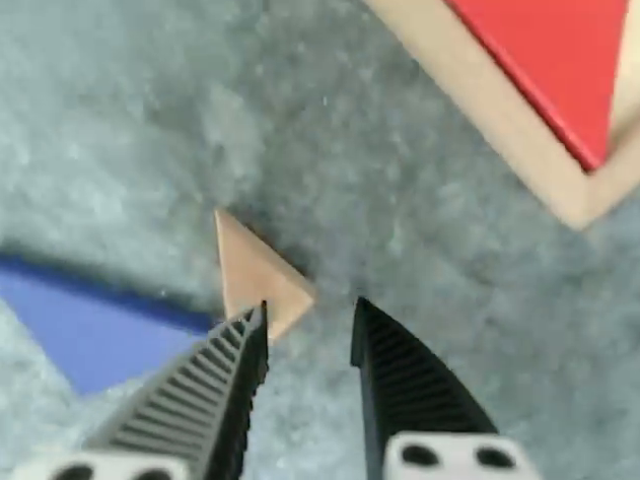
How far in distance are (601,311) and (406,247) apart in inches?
2.34

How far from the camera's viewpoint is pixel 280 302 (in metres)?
0.121

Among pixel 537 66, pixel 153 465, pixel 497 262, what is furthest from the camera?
pixel 497 262

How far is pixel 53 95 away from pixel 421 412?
10.3 centimetres

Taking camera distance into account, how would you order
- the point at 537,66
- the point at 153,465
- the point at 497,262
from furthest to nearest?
1. the point at 497,262
2. the point at 537,66
3. the point at 153,465

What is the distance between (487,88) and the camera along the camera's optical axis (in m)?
0.100

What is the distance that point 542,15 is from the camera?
0.094m

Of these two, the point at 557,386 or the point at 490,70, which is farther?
the point at 557,386

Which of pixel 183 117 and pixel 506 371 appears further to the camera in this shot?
pixel 506 371

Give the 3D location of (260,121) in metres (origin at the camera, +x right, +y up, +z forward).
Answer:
(-0.014, 0.028, 0.107)

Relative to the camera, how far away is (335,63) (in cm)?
10.3

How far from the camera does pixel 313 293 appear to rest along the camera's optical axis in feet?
0.405

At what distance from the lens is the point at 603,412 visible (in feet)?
0.482

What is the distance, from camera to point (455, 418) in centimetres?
8.3

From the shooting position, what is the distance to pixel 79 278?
12.2 cm

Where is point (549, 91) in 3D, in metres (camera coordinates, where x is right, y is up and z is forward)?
(0.049, 0.032, 0.100)

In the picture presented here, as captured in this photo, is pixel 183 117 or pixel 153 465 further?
pixel 183 117

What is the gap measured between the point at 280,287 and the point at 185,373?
1.37 inches

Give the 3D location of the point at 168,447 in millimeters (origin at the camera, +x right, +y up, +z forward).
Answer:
(-25, -34, 75)

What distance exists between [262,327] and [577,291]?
0.282 ft

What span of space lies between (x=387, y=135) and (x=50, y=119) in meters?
0.078

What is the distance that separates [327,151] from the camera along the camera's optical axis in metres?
0.110

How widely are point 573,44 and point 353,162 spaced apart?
0.052 m
